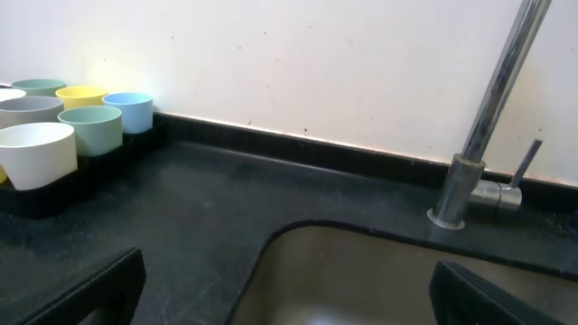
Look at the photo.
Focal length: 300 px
Say the depth of the tap near (489, 117). [millimetres] Format: JSON -> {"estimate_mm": 338}
find the forward offset of the white cup near (38, 154) from the fingertips along the approach axis
[millimetres] Format: JSON -> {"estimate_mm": 216}
The tap near (489, 117), relative to the gripper: left side or right side? Format: JSON -> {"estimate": "right"}
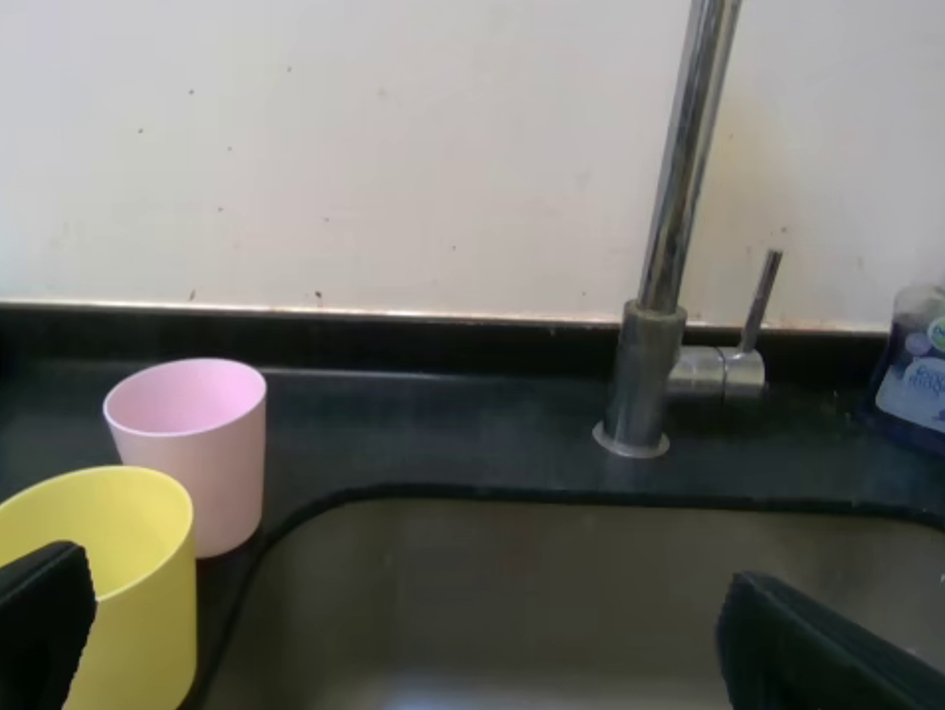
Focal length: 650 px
Say the depth of the faucet near (670, 238). [millimetres] Format: JSON -> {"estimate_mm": 367}
find the forward offset of the pink cup near (187, 449) from the fingertips along the approach axis
[millimetres] Format: JSON -> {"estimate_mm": 167}
The pink cup near (187, 449), relative to the gripper: left side or right side? Format: JSON -> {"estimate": "left"}
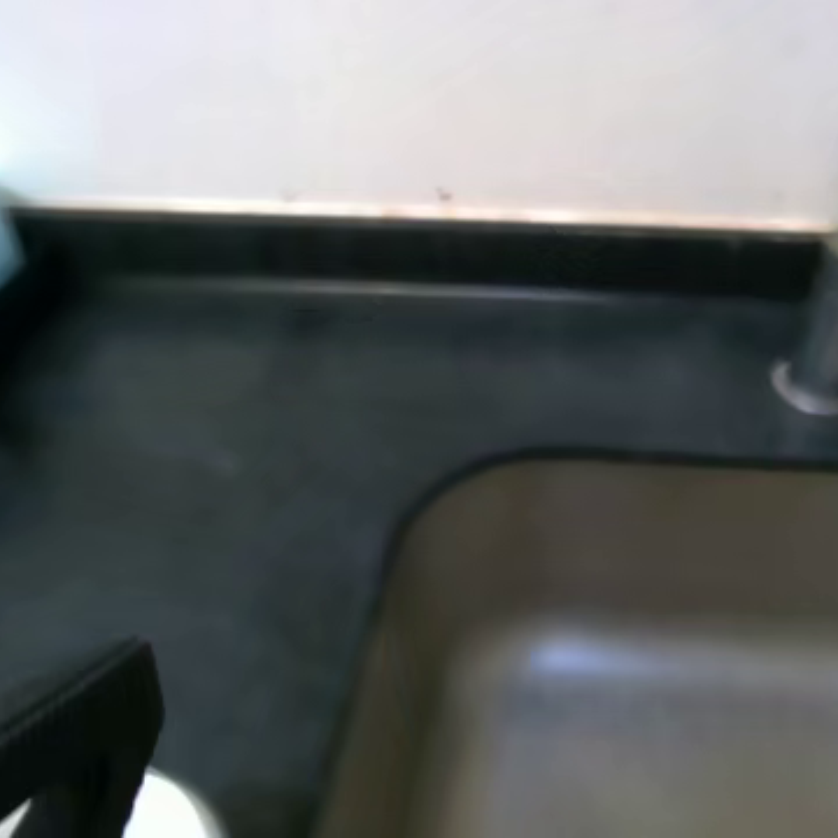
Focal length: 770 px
Say the depth of the white cup near (168, 806). [millimetres] Format: JSON -> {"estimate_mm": 278}
The white cup near (168, 806), relative to the gripper: left side or right side? Format: JSON -> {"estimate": "left"}
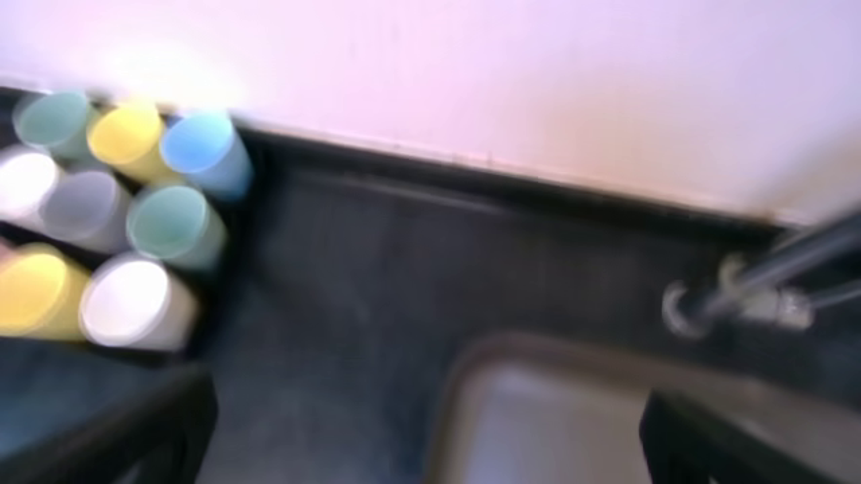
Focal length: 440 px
Say the depth of the chrome tap near (747, 291). [millimetres] Format: JSON -> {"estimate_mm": 345}
The chrome tap near (747, 291), relative to the gripper: left side or right side? Format: JSON -> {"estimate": "right"}
